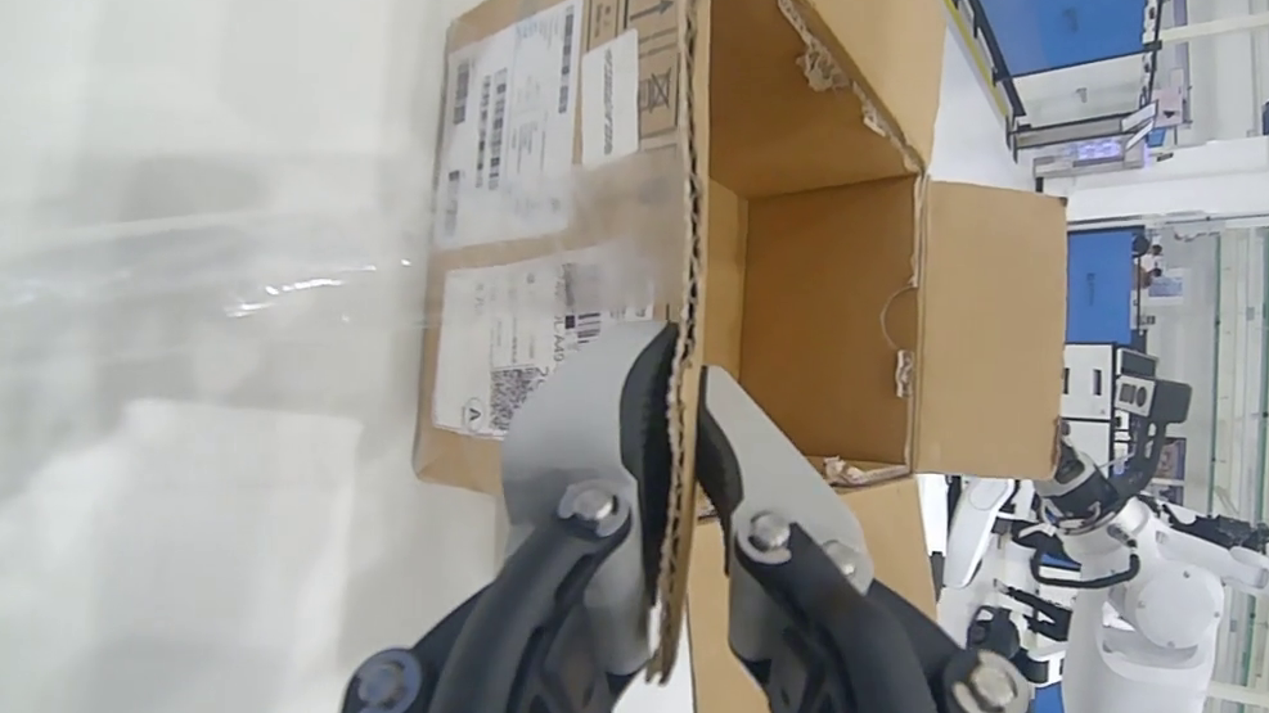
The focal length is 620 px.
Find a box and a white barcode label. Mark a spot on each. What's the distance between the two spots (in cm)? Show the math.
Box: at (739, 189), depth ≈ 52.0 cm
White barcode label: at (511, 90), depth ≈ 26.7 cm
Difference across the image ≈ 12.6 cm
Depth difference = 52.0 − 26.7 = 25.3 cm
Total distance = √(difference across the image² + depth difference²) = √(12.6² + 25.3²) = 28.3 cm
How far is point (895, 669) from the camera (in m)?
0.070
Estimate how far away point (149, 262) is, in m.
0.218
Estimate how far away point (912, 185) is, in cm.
45.6
